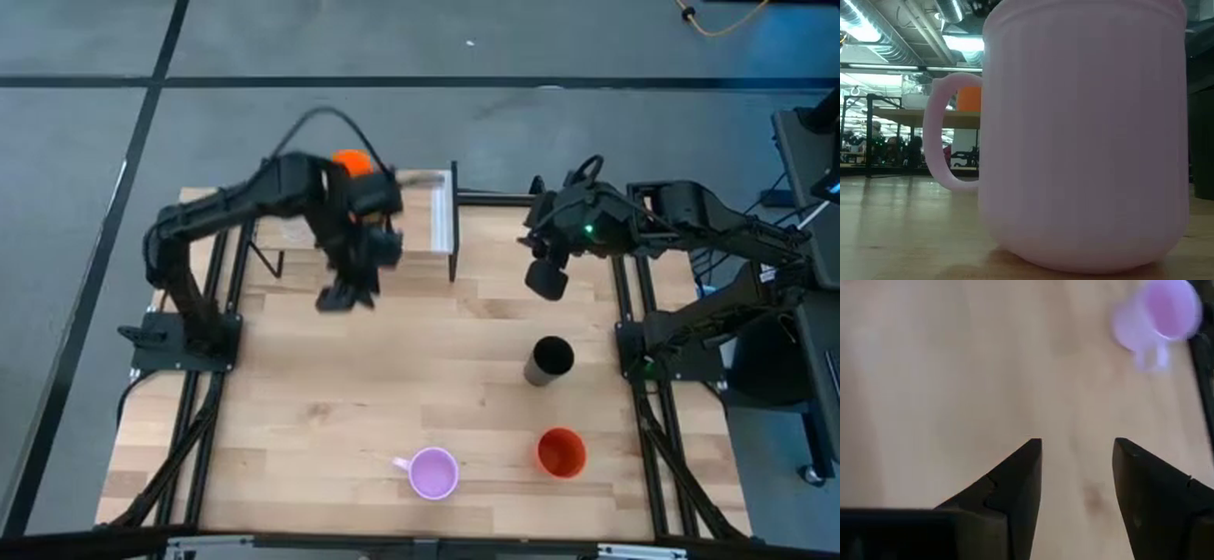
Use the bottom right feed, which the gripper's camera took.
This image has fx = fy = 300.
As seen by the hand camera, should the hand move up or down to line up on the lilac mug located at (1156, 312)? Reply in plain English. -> Up from the camera's view.
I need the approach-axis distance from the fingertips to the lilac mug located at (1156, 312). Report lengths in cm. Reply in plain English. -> 35.6 centimetres or so.
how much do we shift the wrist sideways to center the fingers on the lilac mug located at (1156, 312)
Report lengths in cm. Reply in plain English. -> Roughly 14.6 centimetres to the right.
